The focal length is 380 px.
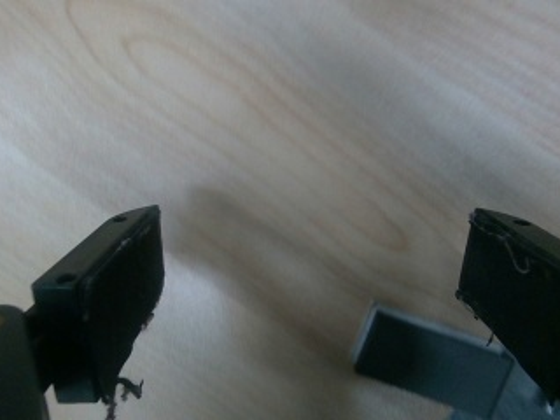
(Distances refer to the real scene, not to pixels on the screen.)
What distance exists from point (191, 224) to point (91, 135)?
0.134 feet

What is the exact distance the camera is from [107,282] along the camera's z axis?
2.66 inches

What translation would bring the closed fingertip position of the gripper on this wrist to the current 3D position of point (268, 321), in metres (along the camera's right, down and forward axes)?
(-0.011, 0.028, 0.006)

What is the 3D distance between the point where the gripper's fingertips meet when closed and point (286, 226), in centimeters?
0.7

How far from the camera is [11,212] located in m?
0.117

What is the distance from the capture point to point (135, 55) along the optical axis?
0.113m

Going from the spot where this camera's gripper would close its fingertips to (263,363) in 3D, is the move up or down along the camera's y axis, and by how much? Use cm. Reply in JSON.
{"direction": "down", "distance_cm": 4.2}

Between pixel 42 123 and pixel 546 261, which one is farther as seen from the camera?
pixel 42 123

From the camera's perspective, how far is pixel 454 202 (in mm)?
116

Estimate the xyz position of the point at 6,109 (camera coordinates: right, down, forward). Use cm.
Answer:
(-8.4, -3.1, 11.4)

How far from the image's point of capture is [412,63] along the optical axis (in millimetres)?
113

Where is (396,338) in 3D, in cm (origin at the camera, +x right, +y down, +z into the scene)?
(3.6, 4.0, 11.7)

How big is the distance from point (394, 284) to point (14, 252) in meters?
0.119

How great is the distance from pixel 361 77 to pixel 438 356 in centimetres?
8.8

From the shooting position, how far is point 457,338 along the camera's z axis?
4.62 inches

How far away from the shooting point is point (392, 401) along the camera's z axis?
0.120m

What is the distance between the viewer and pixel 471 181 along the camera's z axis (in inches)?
4.53

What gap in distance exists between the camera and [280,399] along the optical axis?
0.120 meters

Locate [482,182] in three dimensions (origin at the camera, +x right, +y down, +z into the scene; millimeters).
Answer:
(61, -8, 115)

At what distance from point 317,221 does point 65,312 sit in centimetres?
7.3

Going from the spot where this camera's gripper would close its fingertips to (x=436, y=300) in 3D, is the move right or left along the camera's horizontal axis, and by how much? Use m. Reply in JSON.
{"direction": "right", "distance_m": 0.041}

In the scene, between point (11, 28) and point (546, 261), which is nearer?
point (546, 261)

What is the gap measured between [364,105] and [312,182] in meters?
0.028

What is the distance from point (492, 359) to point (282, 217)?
78 mm

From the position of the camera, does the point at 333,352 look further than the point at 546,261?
Yes
